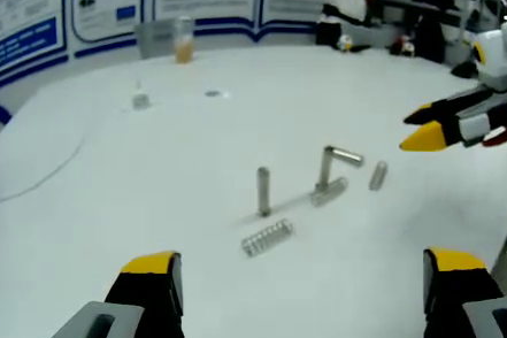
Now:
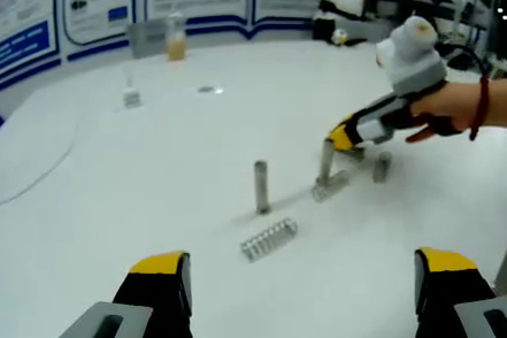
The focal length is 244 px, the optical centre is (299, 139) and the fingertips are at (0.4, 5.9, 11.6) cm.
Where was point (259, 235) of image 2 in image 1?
[258, 233]
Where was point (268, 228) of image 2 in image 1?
[267, 227]
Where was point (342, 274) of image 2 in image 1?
[336, 273]
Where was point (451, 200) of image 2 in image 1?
[446, 207]
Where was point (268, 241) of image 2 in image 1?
[266, 239]
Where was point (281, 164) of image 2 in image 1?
[282, 170]
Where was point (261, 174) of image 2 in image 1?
[264, 179]
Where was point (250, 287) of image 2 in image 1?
[249, 282]
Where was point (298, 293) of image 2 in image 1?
[293, 288]
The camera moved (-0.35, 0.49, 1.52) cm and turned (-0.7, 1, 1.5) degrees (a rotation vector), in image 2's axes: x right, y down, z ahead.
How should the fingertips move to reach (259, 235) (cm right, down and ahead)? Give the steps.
Match in image 1: (258, 233)
Lens distortion: small
Corrected for the turn = (258, 233) rotated by (0.7, -1, -1.5) degrees = (256, 231)
Parallax in y = 231 - 235 = -4 px, too small to triangulate
Estimated depth ~ 19.7 cm
Right of the camera ~ -3.5 cm
Down from the camera ~ 8.3 cm
From the fingertips = (right, down, depth) - fingertips = (-3.5, 8.3, 19.7) - (0.4, 5.9, 11.6) = (-3.9, 2.4, 8.1) cm
Would the fingertips close on that exact spot? no
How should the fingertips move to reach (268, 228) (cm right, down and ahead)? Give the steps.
Match in image 1: (267, 227)
Lens distortion: small
Corrected for the turn = (267, 227) rotated by (0.7, -1, -1.5) degrees = (265, 225)
Parallax in x = 265 - 268 = -3 px, too small to triangulate
Estimated depth ~ 20.3 cm
Right of the camera ~ -2.7 cm
Down from the camera ~ 7.8 cm
From the fingertips = (right, down, depth) - fingertips = (-2.7, 7.8, 20.3) - (0.4, 5.9, 11.6) = (-3.1, 1.9, 8.7) cm
Would the fingertips close on that exact spot? no
